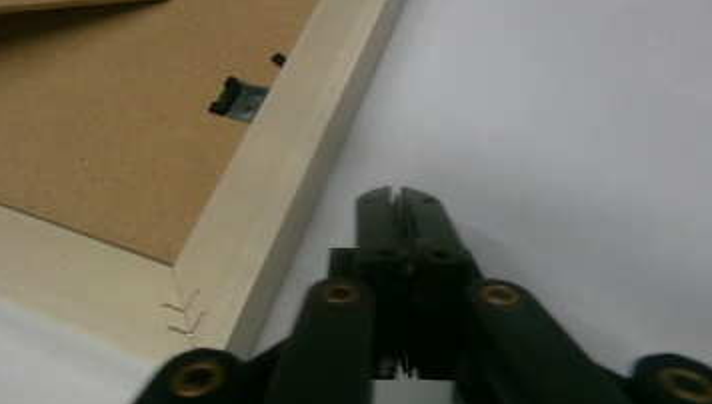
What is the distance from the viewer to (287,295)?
0.346 feet

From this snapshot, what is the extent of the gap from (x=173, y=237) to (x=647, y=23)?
0.177 meters

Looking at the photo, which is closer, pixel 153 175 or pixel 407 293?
pixel 407 293

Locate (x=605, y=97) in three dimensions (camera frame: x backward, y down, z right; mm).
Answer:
(-146, -35, 83)

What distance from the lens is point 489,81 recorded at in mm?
154

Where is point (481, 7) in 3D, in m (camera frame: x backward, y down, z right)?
(-0.172, -0.077, 0.049)

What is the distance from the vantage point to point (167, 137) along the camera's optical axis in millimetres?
133

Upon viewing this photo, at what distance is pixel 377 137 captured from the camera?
5.82 inches

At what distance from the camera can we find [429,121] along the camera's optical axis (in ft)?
0.488

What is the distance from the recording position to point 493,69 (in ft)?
0.513

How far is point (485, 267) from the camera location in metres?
0.124

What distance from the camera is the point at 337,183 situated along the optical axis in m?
0.141

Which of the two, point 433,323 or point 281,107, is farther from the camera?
point 281,107

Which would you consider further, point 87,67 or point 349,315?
point 87,67

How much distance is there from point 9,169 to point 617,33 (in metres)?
0.213

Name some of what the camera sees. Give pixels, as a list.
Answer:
- small metal hanger clip (239, 97)

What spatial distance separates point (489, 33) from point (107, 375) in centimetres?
16.9

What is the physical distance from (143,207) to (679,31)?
0.188 m
